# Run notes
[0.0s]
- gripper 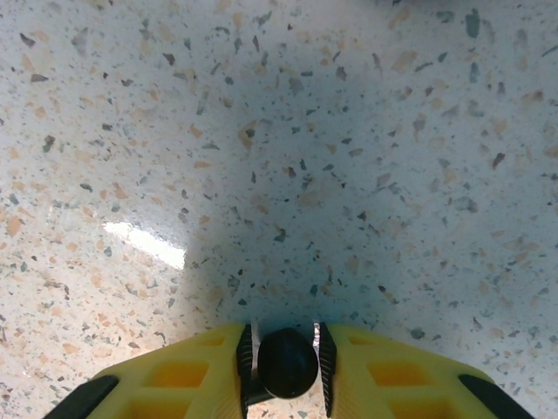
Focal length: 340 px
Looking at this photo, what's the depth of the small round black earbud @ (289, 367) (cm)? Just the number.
8.6

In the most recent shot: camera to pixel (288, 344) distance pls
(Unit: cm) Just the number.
8.7

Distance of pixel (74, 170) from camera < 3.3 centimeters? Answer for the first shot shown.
no

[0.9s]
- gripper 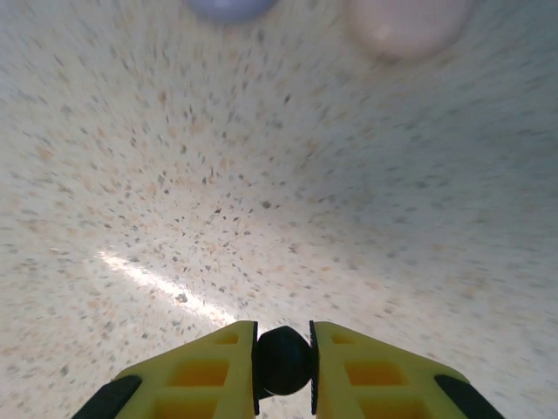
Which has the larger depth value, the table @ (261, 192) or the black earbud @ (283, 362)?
table

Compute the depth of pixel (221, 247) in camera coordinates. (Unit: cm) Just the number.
16.3

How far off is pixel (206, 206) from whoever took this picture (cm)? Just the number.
16.1

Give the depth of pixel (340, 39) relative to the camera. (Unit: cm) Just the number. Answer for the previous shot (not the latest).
7.1

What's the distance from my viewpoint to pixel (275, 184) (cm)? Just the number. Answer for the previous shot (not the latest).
8.1

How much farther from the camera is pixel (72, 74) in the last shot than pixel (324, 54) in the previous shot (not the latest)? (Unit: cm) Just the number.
8.5

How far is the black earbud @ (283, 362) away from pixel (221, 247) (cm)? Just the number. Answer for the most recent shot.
8.5

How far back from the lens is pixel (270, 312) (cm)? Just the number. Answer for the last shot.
16.5

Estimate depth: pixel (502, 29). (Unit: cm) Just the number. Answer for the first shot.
6.9

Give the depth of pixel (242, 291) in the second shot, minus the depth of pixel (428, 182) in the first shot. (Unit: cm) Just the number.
8.6

